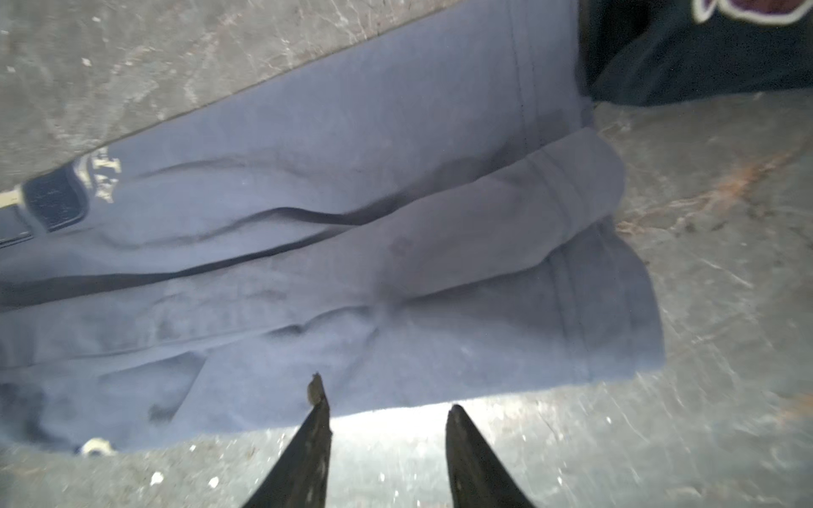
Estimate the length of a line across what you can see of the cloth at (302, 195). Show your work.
Physical span: about 17.8 cm
Edge pixels: (285, 75), (335, 414)
Span in pixels = sqrt((335 - 285)^2 + (414 - 75)^2) = 343 px
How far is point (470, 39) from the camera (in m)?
0.143
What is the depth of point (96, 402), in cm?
19.0
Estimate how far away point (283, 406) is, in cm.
16.0
